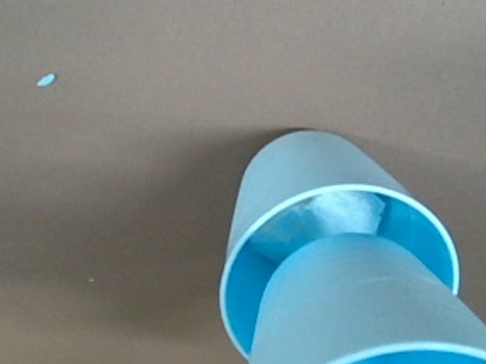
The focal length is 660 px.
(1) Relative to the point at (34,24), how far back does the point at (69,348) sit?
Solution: around 5.0 cm
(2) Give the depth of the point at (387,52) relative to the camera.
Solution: around 25.9 cm
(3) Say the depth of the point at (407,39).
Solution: around 25.7 cm
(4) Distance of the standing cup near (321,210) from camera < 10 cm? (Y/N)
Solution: N
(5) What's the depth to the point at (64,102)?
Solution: around 26.3 cm
